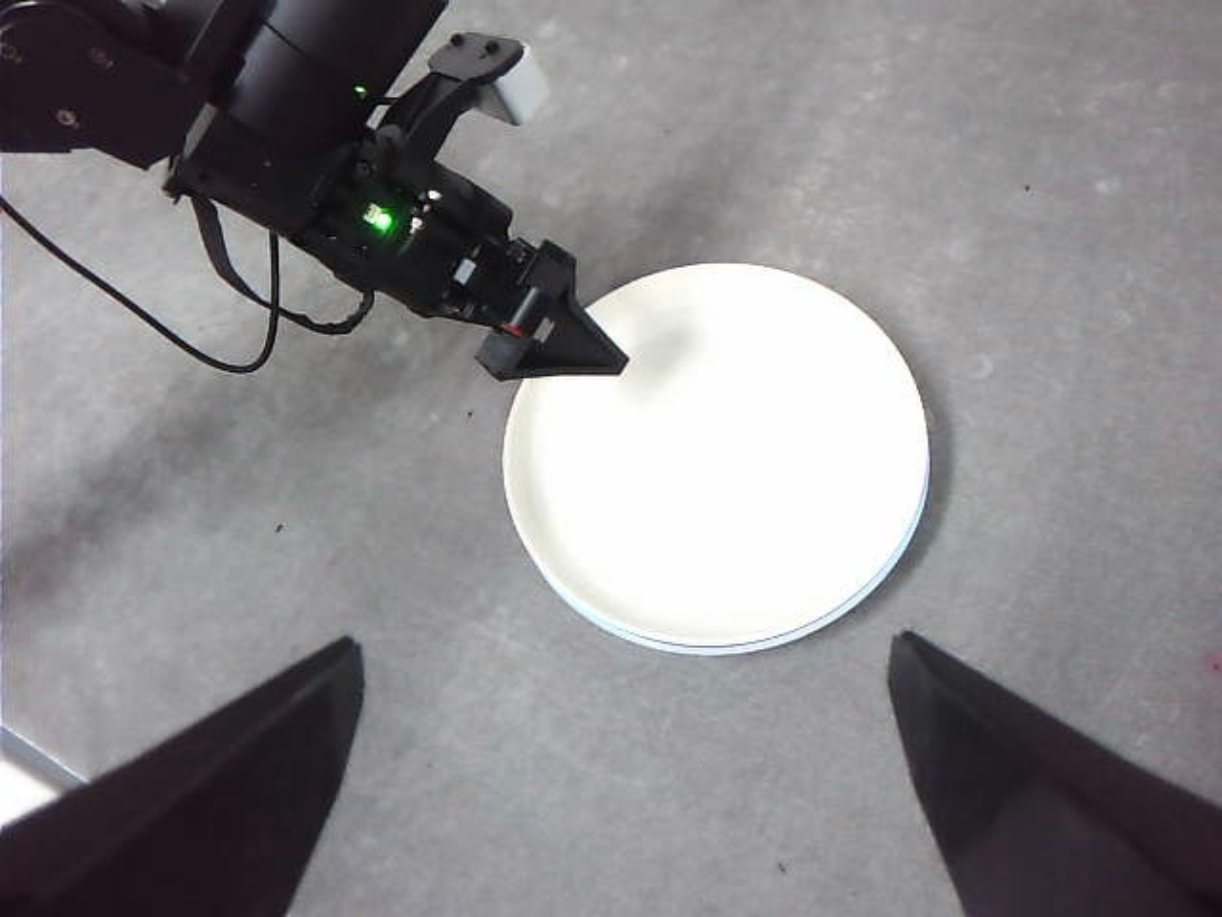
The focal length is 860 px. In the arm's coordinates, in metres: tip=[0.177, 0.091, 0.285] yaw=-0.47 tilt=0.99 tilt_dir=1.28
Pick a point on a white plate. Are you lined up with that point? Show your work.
White plate: at (715, 497)
Going straight down, the gripper lands at: (800, 904)
Error right in the picture ≈ -0.022 m
Error up in the picture ≈ 0.181 m
Picture right, in the arm's axes = (cos(yaw), sin(yaw)) = (cos(-0.47), sin(-0.47)) = (0.892, -0.453)
Picture up, in the arm's axes = (-sin(yaw), cos(yaw)) = (0.453, 0.892)
Move = error right × picture right + error up × picture up = -0.022 × (0.892, -0.453) + 0.181 × (0.453, 0.892) = (0.062, 0.171) m
Target = tip + move = (0.177, 0.091) + (0.062, 0.171) = (0.239, 0.262) m
Distance to move = √(0.062² + 0.171²) = 0.182 m
Lined up (within 0.02 m)? 0.182 ≥ 0.02, so no
